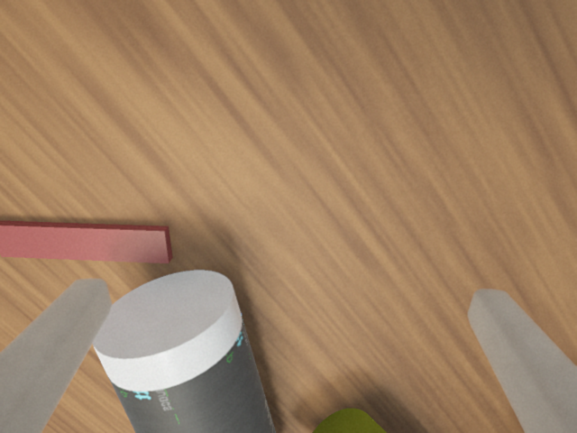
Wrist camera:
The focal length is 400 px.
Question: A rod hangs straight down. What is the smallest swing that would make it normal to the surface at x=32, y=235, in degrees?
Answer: around 0°

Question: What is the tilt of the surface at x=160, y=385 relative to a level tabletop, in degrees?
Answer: around 8°

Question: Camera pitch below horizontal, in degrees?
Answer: around 66°

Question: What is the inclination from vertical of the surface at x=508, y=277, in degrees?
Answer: around 90°

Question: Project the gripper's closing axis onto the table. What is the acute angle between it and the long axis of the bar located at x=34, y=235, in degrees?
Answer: around 1°

